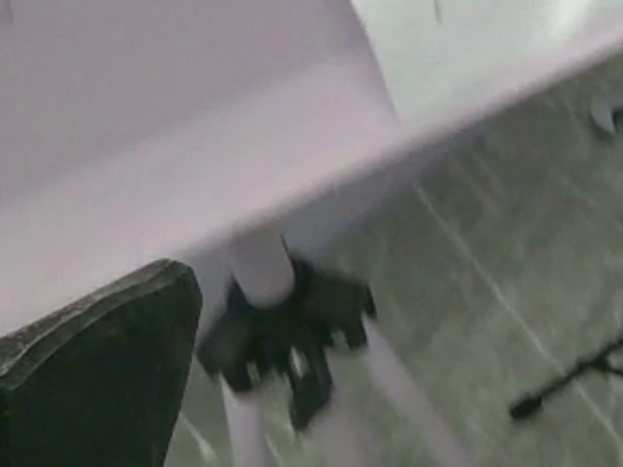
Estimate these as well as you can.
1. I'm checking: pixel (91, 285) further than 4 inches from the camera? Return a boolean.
True
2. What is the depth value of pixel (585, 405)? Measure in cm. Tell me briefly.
From the lens, pixel (585, 405) is about 63.2 centimetres away.
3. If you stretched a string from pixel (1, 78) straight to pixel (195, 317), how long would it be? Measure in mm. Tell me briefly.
The 3D distance between pixel (1, 78) and pixel (195, 317) comes to 89 millimetres.
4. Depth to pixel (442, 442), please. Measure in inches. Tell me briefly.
Pixel (442, 442) has a depth from the camera of 15.3 inches.
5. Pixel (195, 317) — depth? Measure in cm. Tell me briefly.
The distance between the lens and pixel (195, 317) is 15.7 centimetres.
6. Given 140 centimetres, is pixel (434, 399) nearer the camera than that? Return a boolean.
True
